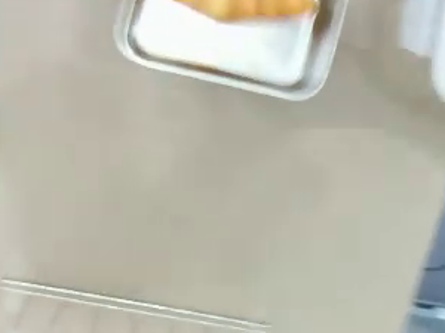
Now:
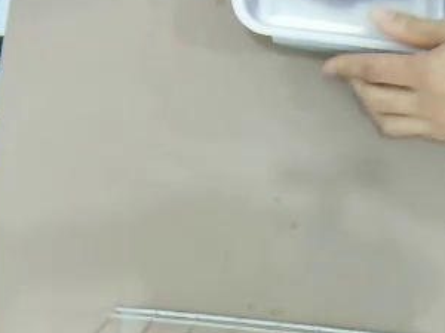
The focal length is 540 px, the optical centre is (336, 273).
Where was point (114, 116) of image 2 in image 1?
[10, 115]
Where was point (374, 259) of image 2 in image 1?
[219, 256]
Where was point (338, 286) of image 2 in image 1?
[188, 276]
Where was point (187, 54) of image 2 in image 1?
[78, 66]
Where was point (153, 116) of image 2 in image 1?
[44, 119]
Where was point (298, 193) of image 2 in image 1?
[161, 196]
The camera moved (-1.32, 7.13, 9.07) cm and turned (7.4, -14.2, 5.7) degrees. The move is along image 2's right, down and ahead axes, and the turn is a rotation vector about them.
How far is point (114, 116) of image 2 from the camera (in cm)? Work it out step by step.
Match in image 1: (10, 115)
Lens distortion: too large to triangulate
Depth ≈ 42.5 cm
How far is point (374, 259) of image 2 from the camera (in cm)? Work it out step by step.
Match in image 1: (219, 256)
Lens distortion: small
Corrected for the turn = (219, 256) rotated by (-7.4, 14.2, -5.7) degrees = (357, 331)
Shift in y = 331 − 259 = 72 px
Pixels from centre = 331 − 273 = 58 px
Depth = (focal length × move down − pixels from centre × move ahead) / shift = (540 × 7.13 − 58 × 9.07) / 72 = (3850.2 − 526.06) / 72 = 3324.14 / 72 = 46.2 cm
